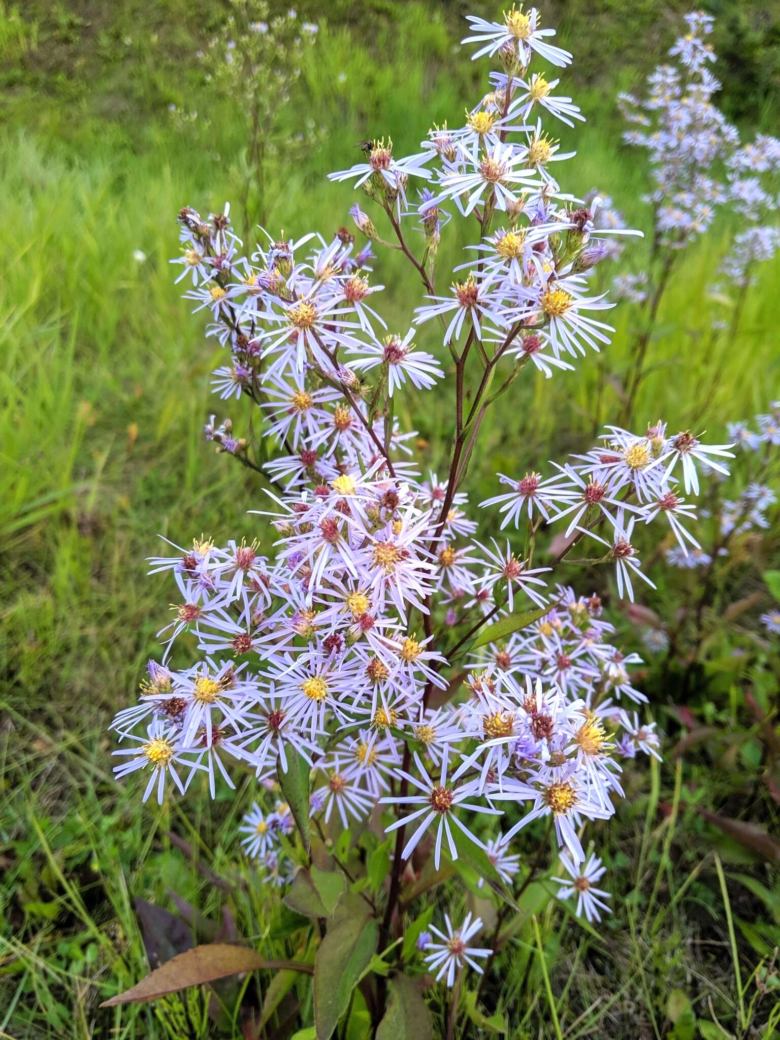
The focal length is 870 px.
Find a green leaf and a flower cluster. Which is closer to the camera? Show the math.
Green leaf: at (296, 792), depth ≈ 21.8 cm
Flower cluster: at (682, 136), depth ≈ 55.2 cm
Depths: 21.8 < 55.2
Closer: green leaf
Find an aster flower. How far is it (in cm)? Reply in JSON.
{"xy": [554, 805], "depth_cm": 22.1}
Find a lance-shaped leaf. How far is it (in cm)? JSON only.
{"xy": [201, 971], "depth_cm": 25.7}
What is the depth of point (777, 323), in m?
0.702
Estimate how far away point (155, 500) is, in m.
0.526
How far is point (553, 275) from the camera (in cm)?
22.8
